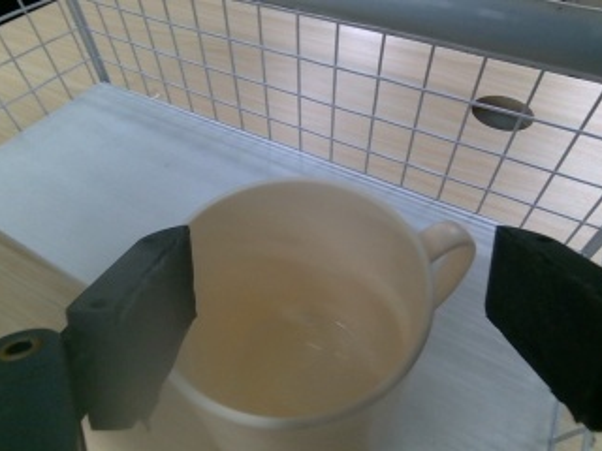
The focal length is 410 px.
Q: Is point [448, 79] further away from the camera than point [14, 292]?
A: yes
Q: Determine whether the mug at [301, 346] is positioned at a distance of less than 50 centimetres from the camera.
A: yes
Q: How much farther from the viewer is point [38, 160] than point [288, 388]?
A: 12 centimetres, approximately.
